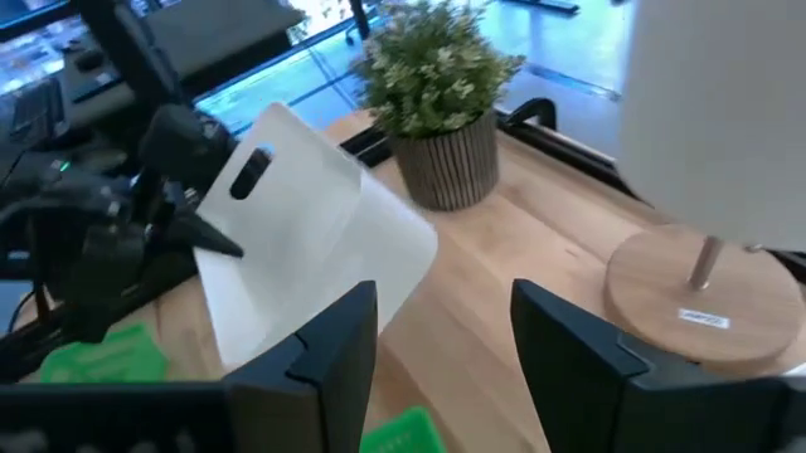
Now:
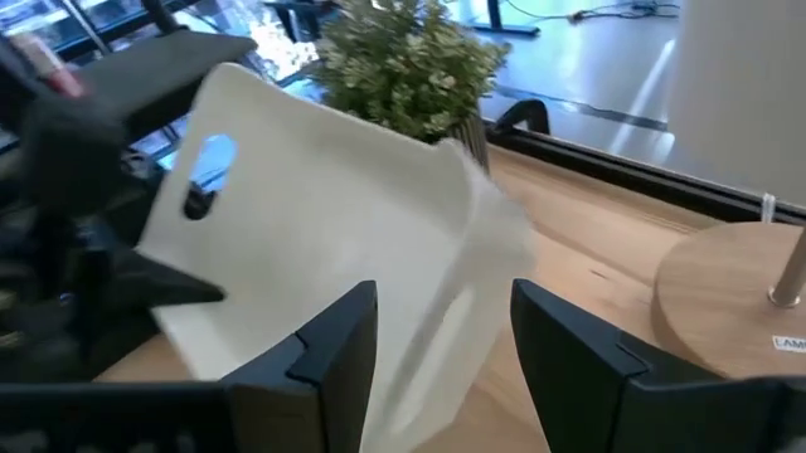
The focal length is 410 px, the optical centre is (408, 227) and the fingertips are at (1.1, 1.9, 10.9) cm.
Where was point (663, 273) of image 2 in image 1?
[616, 256]
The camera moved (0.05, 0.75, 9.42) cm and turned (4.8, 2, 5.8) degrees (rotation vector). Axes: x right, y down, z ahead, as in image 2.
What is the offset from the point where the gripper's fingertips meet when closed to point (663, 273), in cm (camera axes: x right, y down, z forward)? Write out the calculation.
Same point in image 1: (616, 256)
Lens distortion: small
With the camera's turn undone = (616, 256) rotated by (-4.8, -2, -5.8) degrees = (603, 270)
Disparity in x = 603 − 663 = -60 px
Pixels from centre = 603 − 408 = 195 px
Depth = (focal length × move right − pixels from centre × move ahead) ÷ disparity = (410 × 0.05 − 195 × 9.42) ÷ (-60) = (20.5 − 1836.9) ÷ (-60) = -1816.4 ÷ (-60) = 30.3 cm
Right of the camera ≈ 19.0 cm
Down from the camera ≈ 3.4 cm
From the fingertips = (right, down, depth) − fingertips = (19.0, 3.4, 30.3) − (1.1, 1.9, 10.9) = (17.9, 1.5, 19.4) cm
Between the fingers? no
